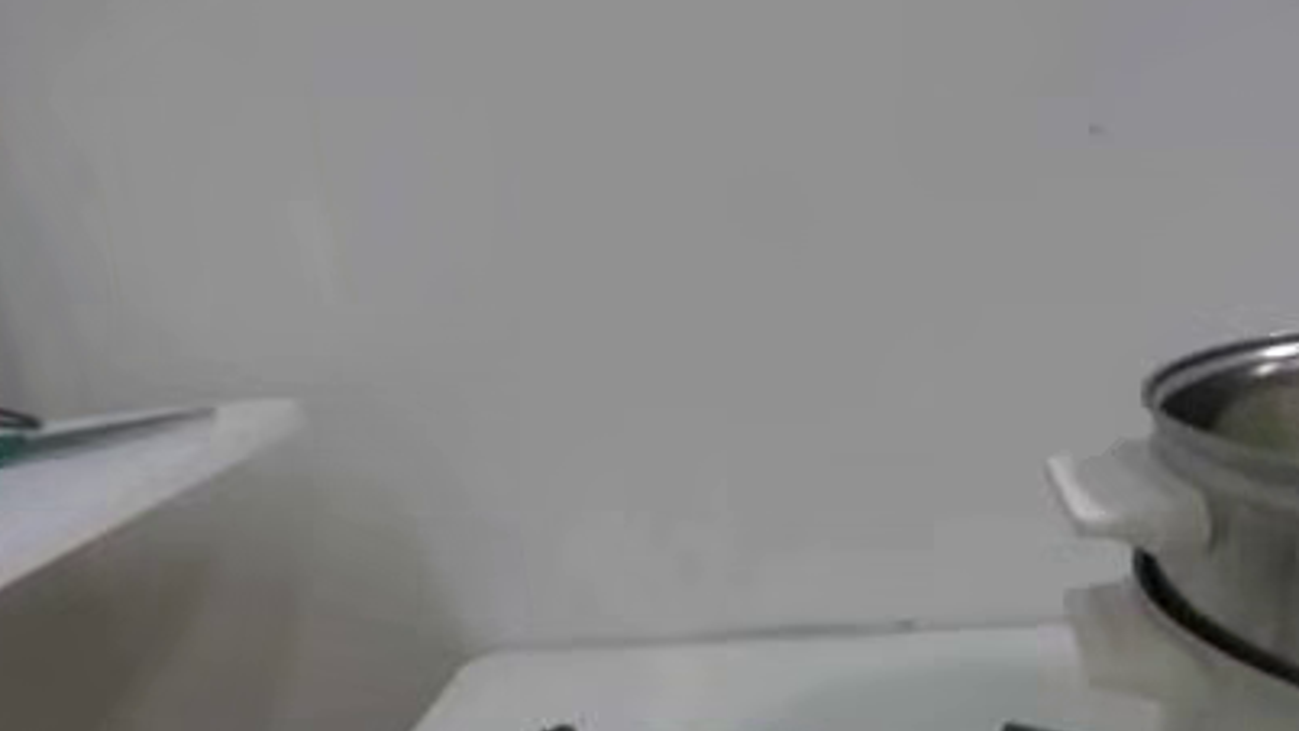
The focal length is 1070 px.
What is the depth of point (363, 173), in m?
0.70
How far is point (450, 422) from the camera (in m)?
0.74
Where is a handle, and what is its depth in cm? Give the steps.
Position in the image: (1126, 496)
Endpoints: (1067, 515), (1197, 489)
Span in the image = sqrt((1197 - 1067)^2 + (515 - 489)^2) = 133 px
Physical span: about 4.4 cm
Distance = focal length * physical span / span in the image = 1070 * 4.4 / 133 = 35.4 cm
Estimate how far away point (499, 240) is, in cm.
70.3
